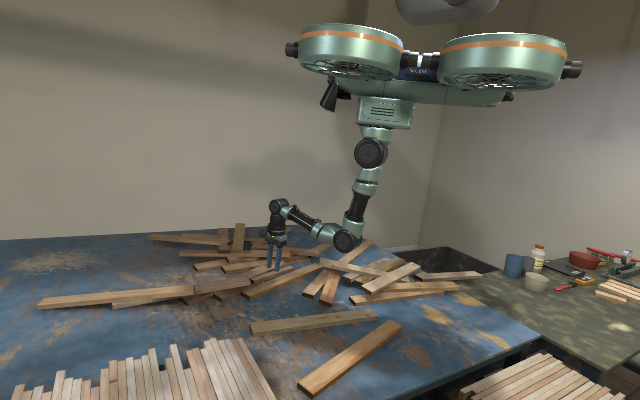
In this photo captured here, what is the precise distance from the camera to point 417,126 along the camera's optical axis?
396.3cm

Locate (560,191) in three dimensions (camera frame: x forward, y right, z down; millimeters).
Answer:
(3038, 2128, -75)

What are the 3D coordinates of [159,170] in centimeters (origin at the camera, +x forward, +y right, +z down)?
(268.2, -125.4, -23.0)

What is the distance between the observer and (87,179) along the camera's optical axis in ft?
8.056

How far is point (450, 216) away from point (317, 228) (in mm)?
3222

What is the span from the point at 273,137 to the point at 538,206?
253.3cm

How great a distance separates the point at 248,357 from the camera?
875mm

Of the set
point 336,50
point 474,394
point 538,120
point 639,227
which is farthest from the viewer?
point 538,120

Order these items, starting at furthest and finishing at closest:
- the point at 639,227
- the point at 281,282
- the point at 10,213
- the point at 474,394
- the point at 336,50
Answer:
the point at 639,227 → the point at 10,213 → the point at 281,282 → the point at 474,394 → the point at 336,50

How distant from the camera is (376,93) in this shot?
1011 millimetres

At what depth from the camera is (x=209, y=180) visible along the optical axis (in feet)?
9.509

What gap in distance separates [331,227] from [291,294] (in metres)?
0.345

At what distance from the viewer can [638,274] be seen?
6.613ft

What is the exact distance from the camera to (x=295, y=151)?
3.243m

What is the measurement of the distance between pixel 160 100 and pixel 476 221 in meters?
3.275

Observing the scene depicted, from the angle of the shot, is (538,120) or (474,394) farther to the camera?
(538,120)

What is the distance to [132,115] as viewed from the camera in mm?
2501

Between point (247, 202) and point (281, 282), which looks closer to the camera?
point (281, 282)

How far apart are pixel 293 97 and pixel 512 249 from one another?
259.2 cm

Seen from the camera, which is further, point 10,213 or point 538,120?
point 538,120

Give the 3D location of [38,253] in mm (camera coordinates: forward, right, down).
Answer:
(1420, -1164, 221)

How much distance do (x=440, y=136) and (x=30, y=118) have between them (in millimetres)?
3842

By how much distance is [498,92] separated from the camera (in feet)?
3.050
